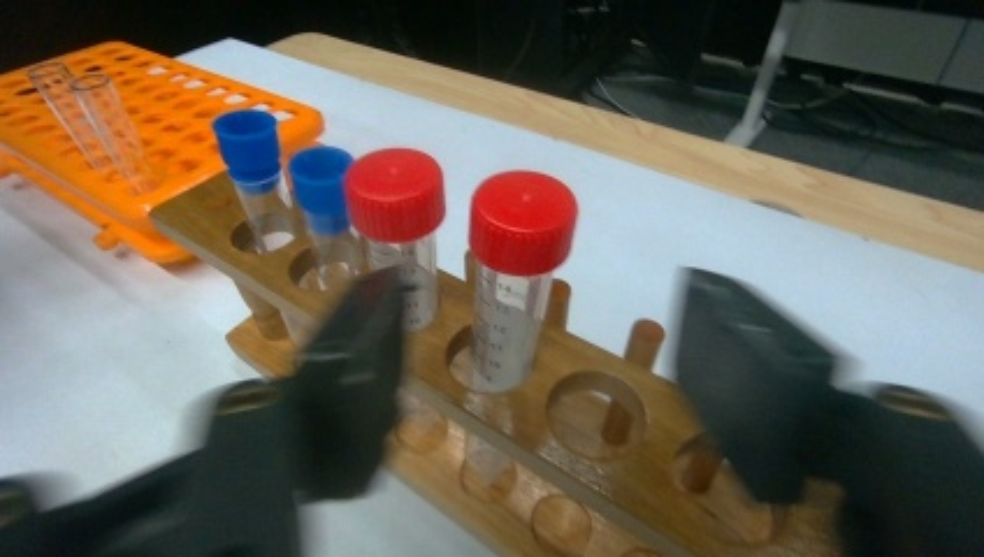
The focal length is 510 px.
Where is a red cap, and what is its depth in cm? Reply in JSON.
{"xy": [523, 205], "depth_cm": 9.5}
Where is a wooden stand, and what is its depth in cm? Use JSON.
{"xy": [606, 483], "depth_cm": 10.3}
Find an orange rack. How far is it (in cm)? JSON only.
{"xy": [175, 96], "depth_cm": 33.5}
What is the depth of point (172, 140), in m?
0.286
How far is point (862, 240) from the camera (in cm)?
28.1
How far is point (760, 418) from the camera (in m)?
0.067
